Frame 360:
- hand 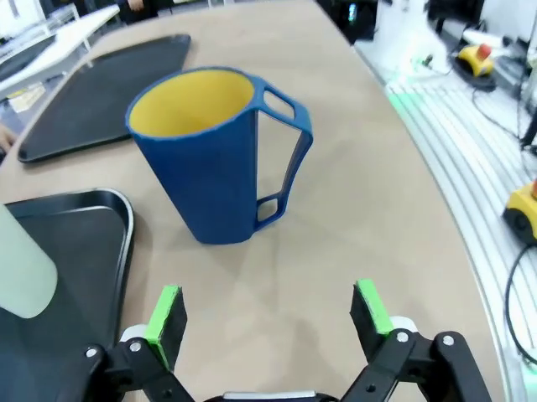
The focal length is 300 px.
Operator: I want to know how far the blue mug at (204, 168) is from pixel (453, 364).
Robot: Around 14.6 centimetres.
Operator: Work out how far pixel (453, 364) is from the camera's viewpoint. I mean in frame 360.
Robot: Around 7.7 centimetres.
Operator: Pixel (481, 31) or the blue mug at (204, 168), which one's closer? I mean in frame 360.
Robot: The blue mug at (204, 168).
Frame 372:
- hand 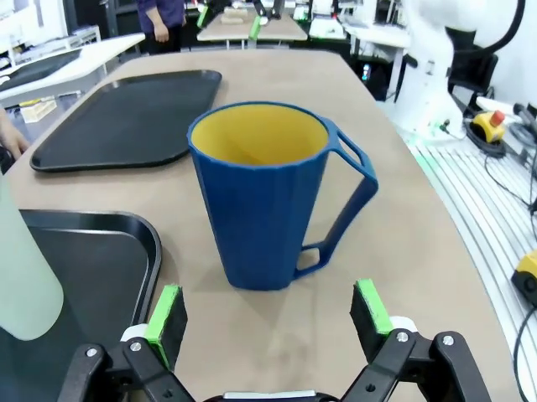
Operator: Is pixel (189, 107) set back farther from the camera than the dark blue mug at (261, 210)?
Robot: Yes.
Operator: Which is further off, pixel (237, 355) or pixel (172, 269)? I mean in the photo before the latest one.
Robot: Pixel (172, 269).
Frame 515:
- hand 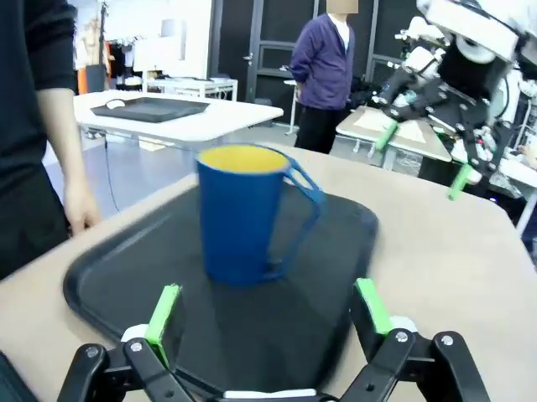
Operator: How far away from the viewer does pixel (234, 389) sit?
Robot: Around 18.3 centimetres.
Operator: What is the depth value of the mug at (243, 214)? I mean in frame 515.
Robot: Around 23.6 centimetres.
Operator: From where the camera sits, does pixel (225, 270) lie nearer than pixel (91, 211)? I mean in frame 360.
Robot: Yes.
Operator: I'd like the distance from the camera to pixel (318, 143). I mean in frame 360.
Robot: Around 30.5 centimetres.
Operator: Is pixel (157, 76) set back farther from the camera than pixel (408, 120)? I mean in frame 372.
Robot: No.
